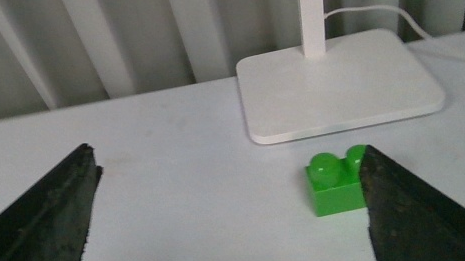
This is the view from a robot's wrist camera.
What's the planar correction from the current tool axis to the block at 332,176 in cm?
11.8 cm right, 17.4 cm down
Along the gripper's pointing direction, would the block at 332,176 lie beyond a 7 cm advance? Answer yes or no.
yes
